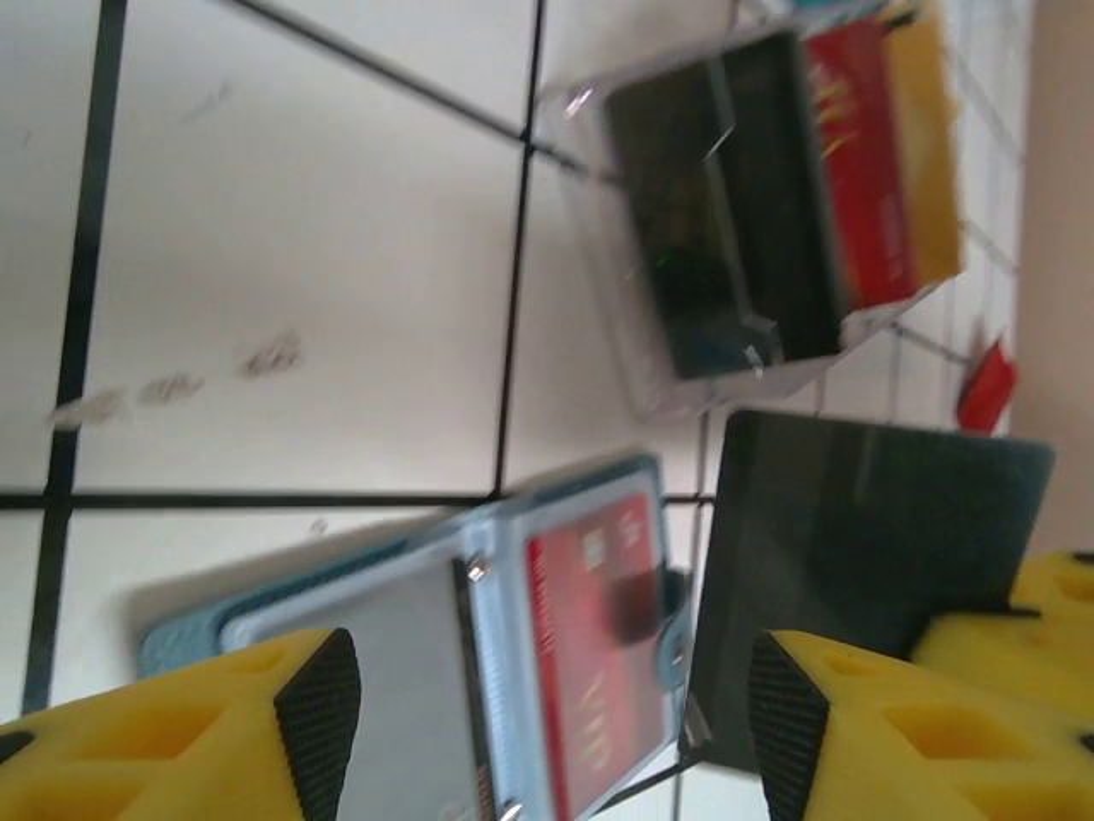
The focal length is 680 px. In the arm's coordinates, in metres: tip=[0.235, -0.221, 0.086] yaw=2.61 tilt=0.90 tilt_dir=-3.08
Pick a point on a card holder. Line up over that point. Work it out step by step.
Card holder: pixel (402, 642)
Spot straight below the gripper: (318, 577)
Error right in the picture ≈ 0.020 m
Error up in the picture ≈ -0.018 m
Picture right, in the arm's axes = (cos(yaw), sin(yaw)) = (cos(2.61), sin(2.61)) = (-0.862, 0.507)
Picture up, in the arm's axes = (-sin(yaw), cos(yaw)) = (-0.507, -0.862)
Move = error right · picture right + error up · picture up = 0.020 · (-0.862, 0.507) + (-0.018) · (-0.507, -0.862) = (-0.008, 0.026) m
New position = tip + move = (0.235, -0.221) + (-0.008, 0.026) = (0.227, -0.195) m
Distance to move = √((-0.008)² + 0.026²) = 0.027 m
Lined up before moving (within 0.02 m)? 0.027 ≥ 0.02, so no
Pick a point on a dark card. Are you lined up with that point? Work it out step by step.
Dark card: pixel (864, 567)
Spot straight below the gripper: (318, 577)
Error right in the picture ≈ 0.065 m
Error up in the picture ≈ 0.006 m
Picture right, in the arm's axes = (cos(yaw), sin(yaw)) = (cos(2.61), sin(2.61)) = (-0.862, 0.507)
Picture up, in the arm's axes = (-sin(yaw), cos(yaw)) = (-0.507, -0.862)
Move = error right · picture right + error up · picture up = 0.065 · (-0.862, 0.507) + 0.006 · (-0.507, -0.862) = (-0.059, 0.028) m
New position = tip + move = (0.235, -0.221) + (-0.059, 0.028) = (0.176, -0.193) m
Distance to move = √((-0.059)² + 0.028²) = 0.065 m
Lined up (within 0.02 m)? 0.065 ≥ 0.02, so no
